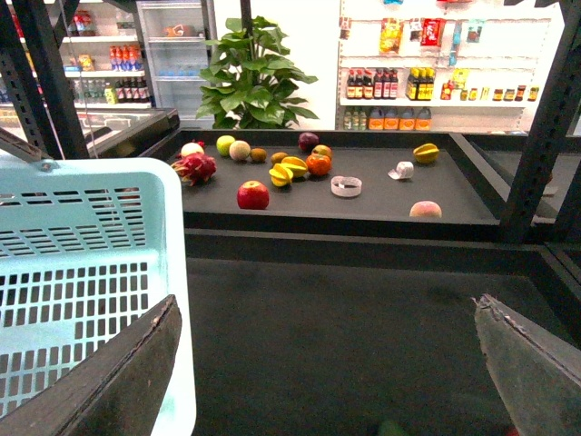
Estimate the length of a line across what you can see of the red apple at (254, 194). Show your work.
Actual span ≈ 9.5 cm
Edges: (236, 194), (269, 194)
Span in pixels = 269 - 236 = 33 px
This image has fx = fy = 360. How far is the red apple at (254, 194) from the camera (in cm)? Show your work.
Depth = focal length × actual span / span in pixels = 360 × 9.5 / 33 = 103.6 cm
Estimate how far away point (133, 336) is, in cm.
7.6
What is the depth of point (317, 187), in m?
1.197
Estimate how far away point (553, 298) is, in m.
0.707
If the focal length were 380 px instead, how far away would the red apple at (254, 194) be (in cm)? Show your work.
Depth = focal length × actual span / span in pixels = 380 × 9.5 / 33 = 109.4 cm
